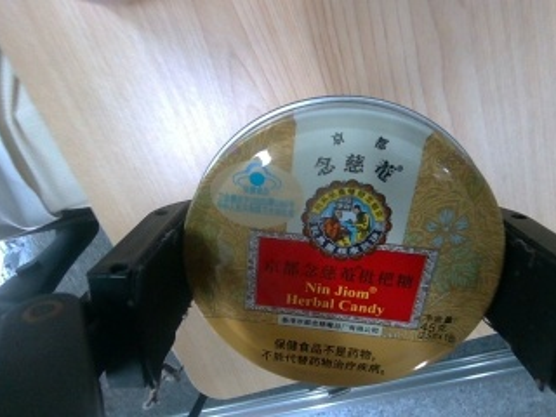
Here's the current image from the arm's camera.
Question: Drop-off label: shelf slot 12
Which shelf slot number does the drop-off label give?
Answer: The label gives shelf slot 12.

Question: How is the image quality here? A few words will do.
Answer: Slightly soft and grainy, but readable.

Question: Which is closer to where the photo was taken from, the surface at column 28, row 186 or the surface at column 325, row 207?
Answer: The surface at column 325, row 207

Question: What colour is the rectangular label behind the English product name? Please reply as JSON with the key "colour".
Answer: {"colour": "red"}

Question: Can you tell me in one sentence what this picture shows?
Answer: A black gripper holds a round gold tin of Nin Jiom Herbal Candy above a light wooden surface.

